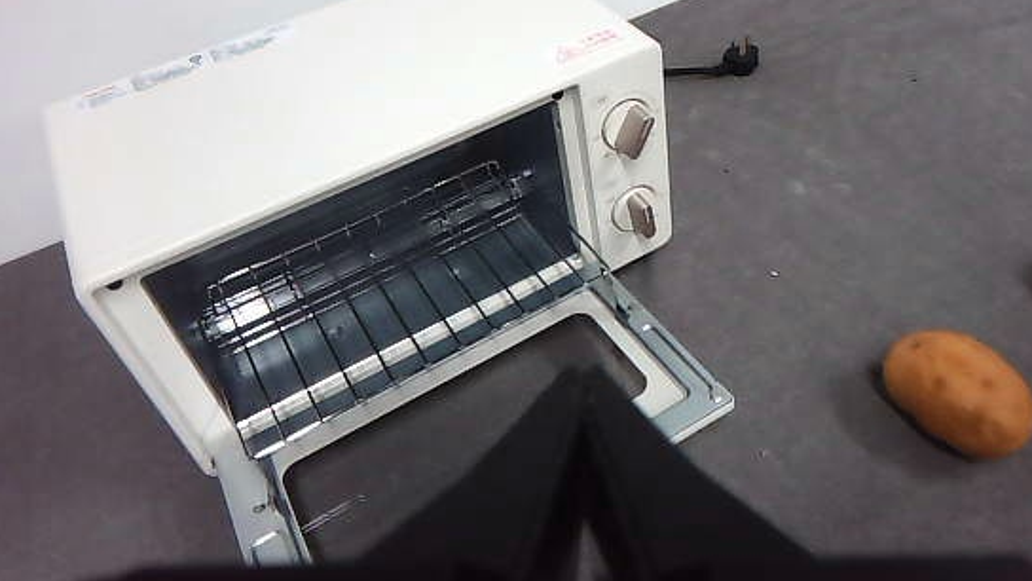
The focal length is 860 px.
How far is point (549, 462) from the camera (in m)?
0.097
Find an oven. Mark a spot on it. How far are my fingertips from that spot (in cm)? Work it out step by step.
Where the fingertips would meet: at (589, 428), depth ≈ 12.3 cm
Oven: at (342, 171), depth ≈ 47.5 cm
Forward = object depth - fingertip depth = 47.5 - 12.3 = 35.2 cm
Right of the fingertips ≈ -13.4 cm
Down from the fingertips ≈ -5.7 cm
Distance = √(forward² + right² + down²) = √(35.2² + (-13.4)² + (-5.7)²) = 38.1 cm
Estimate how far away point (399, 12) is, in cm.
60.9
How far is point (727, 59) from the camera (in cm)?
86.6
